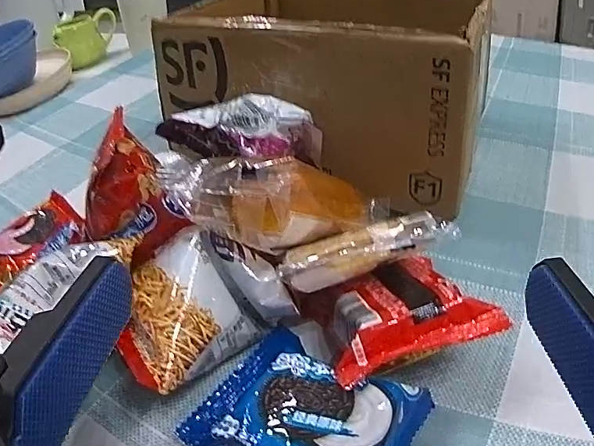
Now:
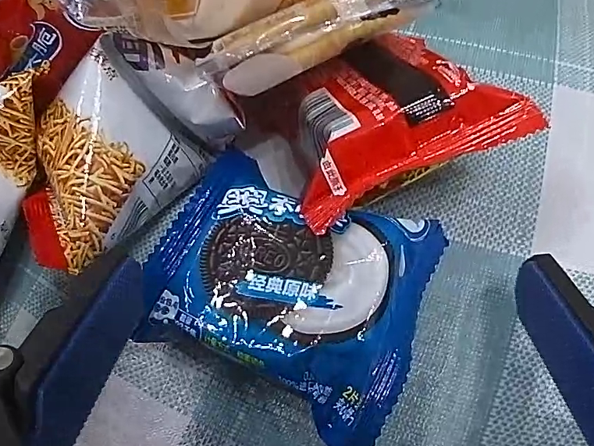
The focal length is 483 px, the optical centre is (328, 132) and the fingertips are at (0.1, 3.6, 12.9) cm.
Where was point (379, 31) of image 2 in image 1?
[400, 256]
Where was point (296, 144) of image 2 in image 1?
[328, 328]
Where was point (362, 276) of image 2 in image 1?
[373, 418]
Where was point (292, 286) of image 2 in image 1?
[324, 421]
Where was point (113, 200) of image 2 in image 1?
[197, 348]
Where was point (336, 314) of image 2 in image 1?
[353, 440]
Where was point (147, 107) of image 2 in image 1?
[226, 287]
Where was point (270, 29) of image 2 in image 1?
[327, 250]
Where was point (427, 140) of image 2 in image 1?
[425, 334]
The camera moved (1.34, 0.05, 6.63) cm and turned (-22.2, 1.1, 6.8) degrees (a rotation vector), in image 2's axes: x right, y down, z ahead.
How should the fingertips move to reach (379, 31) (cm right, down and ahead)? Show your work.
Match in image 1: (400, 256)
Lens distortion: too large to triangulate
Estimated depth ≈ 14.7 cm
Right of the camera = (x - centre x) × depth / focal length = (379 - 328) × 14.7 / 483 = 1.6 cm
Down from the camera = (y - centre y) × depth / focal length = (31 - 132) × 14.7 / 483 = -3.1 cm
Offset = (right, down, depth) - fingertips = (1.6, -3.1, 14.7) - (0.1, 3.6, 12.9) = (1.5, -6.7, 1.8) cm
If I closed now, would that point be between the fingertips? no
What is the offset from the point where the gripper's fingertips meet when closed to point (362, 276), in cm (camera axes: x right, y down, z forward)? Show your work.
Match in image 1: (373, 418)
Lens distortion: too large to triangulate
Estimated depth ≈ 12.0 cm
Right of the camera = (x - centre x) × depth / focal length = (362 - 328) × 12.0 / 483 = 0.8 cm
Down from the camera = (y - centre y) × depth / focal length = (276 - 132) × 12.0 / 483 = 3.6 cm
Offset = (right, down, depth) - fingertips = (0.8, 3.6, 12.0) - (0.1, 3.6, 12.9) = (0.7, 0.0, -0.9) cm
If I closed now, would that point be between the fingertips? yes
